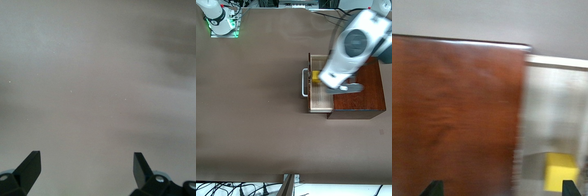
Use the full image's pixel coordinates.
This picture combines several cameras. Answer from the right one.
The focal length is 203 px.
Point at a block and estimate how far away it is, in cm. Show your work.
Pixel: (561, 174)
Opposite edges: (559, 191), (563, 153)
Span in pixels = √((563 - 559)² + (191 - 153)²) = 38 px
Actual span ≈ 6.7 cm
Distance from the camera = focal length × actual span / span in pixels = 203 × 6.7 / 38 = 35.8 cm
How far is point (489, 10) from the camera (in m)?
0.425
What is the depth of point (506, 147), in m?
0.284
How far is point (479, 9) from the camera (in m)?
0.426
